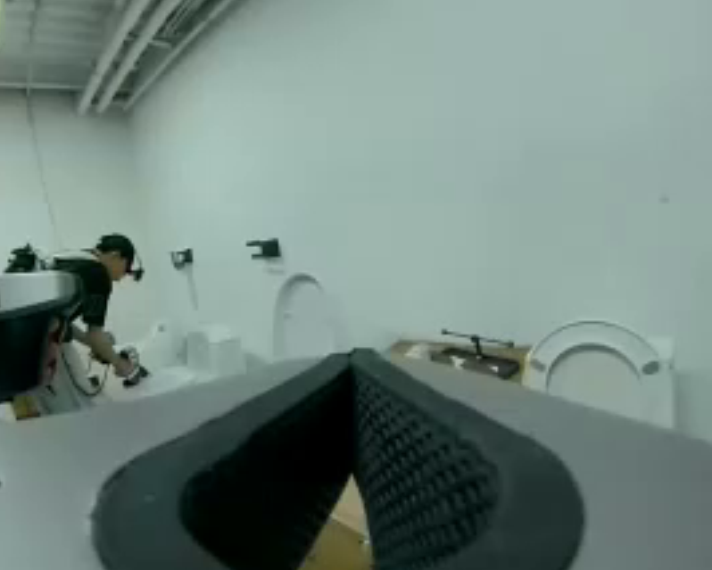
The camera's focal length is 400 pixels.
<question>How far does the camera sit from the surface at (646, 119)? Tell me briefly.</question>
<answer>Estimated at 86.0 cm.</answer>
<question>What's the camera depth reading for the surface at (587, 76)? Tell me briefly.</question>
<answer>Roughly 91.8 cm from the viewpoint.</answer>
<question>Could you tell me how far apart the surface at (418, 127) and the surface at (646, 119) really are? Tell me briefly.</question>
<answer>~74.6 cm</answer>
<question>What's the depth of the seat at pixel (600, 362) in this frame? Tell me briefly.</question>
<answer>The seat at pixel (600, 362) sits about 92.3 cm away.</answer>
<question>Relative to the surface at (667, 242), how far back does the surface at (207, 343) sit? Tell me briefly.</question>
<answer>Close to 138.1 cm.</answer>
